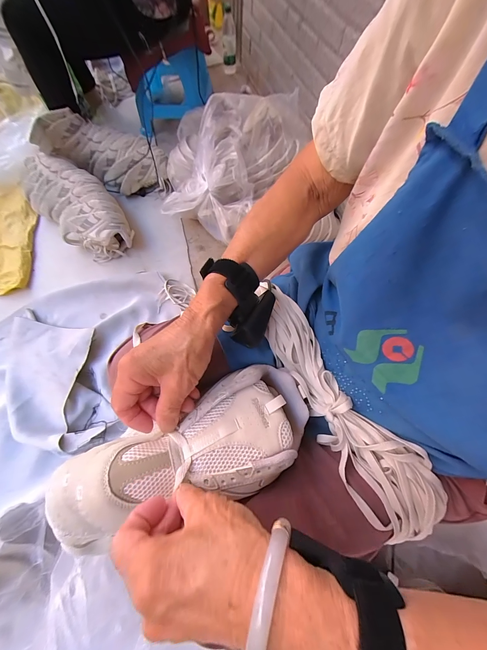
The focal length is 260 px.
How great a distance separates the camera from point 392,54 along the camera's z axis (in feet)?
0.568

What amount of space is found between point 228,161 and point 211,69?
3.905 feet

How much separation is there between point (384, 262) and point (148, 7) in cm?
119.4

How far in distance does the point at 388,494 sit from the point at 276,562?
0.188 metres

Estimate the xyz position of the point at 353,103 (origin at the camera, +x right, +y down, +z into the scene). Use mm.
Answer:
(90, -181, 211)

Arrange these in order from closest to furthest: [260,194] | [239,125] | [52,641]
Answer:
[52,641] < [239,125] < [260,194]

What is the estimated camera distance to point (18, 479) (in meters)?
0.614

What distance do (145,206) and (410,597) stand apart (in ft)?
3.813

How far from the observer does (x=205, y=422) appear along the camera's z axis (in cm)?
25.3

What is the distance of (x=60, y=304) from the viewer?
821 mm

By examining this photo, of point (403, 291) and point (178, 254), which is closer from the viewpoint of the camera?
point (403, 291)

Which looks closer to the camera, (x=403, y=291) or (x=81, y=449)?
(x=403, y=291)

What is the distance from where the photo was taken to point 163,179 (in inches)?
40.31

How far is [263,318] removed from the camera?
0.299 meters

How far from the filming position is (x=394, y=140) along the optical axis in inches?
8.01

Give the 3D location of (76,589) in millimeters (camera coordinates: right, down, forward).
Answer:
(-221, 348, 340)

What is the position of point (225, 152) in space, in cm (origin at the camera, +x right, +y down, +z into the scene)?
(-5.0, -48.0, 72.0)

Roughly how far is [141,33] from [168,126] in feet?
1.177

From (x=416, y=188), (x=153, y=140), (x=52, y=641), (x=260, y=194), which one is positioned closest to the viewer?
(x=416, y=188)

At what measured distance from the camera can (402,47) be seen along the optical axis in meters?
0.170

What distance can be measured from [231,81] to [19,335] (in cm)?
170.8

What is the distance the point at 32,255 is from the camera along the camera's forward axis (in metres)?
0.910

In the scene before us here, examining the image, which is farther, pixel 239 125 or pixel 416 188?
pixel 239 125
